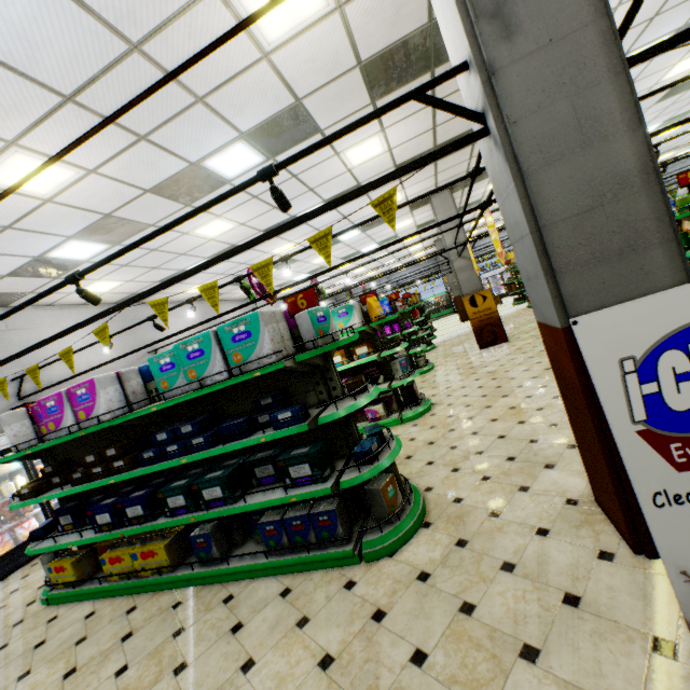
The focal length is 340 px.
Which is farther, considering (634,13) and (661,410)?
(634,13)

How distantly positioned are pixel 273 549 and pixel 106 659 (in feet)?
5.32

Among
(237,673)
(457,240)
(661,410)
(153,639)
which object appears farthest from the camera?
(457,240)

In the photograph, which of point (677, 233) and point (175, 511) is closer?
point (677, 233)

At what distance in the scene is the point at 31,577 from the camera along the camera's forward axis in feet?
17.6

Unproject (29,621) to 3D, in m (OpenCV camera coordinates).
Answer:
(-3.73, 3.28, 4.09)

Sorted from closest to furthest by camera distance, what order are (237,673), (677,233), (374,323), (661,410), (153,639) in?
1. (661,410)
2. (677,233)
3. (237,673)
4. (153,639)
5. (374,323)

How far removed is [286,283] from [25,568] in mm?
13050

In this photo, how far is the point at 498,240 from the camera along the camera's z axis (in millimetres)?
4602

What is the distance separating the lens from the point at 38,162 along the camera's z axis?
3.99m

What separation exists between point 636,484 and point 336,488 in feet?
7.14

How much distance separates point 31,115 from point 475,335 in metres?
10.2

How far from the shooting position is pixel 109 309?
10.8 feet

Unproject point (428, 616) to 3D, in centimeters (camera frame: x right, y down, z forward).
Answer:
(56, 183, 232)

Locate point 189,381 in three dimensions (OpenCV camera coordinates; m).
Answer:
(-1.50, 0.35, 3.33)

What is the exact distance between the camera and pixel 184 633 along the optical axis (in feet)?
9.77

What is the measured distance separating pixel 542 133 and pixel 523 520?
286 cm

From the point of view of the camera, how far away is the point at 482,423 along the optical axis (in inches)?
201

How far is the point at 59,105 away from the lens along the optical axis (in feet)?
11.1

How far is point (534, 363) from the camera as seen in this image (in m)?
7.13

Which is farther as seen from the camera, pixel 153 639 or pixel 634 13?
pixel 153 639

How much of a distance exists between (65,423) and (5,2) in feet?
12.0

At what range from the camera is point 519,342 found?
962 centimetres
